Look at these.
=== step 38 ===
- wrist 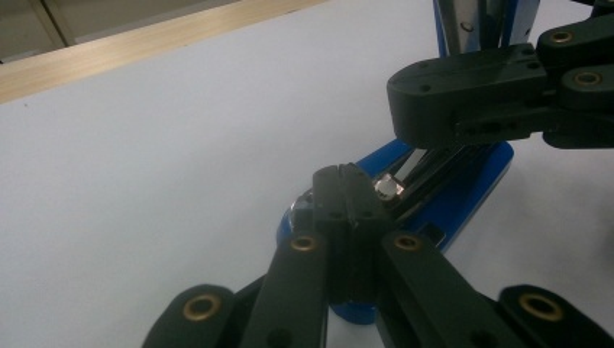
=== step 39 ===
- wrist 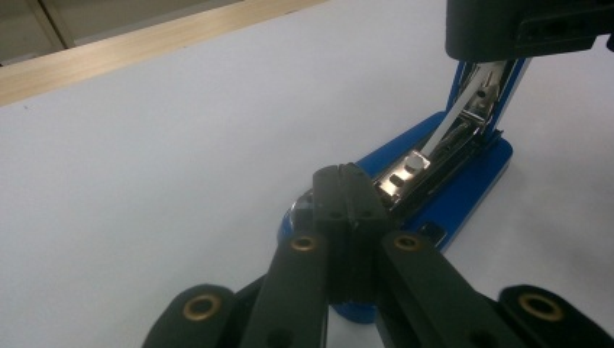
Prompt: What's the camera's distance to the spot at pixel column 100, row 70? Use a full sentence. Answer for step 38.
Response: From the lens, the spot at pixel column 100, row 70 is about 25.9 centimetres away.

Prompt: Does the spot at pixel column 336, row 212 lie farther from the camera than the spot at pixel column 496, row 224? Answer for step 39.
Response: No.

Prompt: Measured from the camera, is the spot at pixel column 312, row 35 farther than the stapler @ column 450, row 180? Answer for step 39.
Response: Yes.

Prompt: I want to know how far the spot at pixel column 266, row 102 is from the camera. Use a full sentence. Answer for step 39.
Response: Seen from the camera, the spot at pixel column 266, row 102 lies at a depth of 20.5 centimetres.

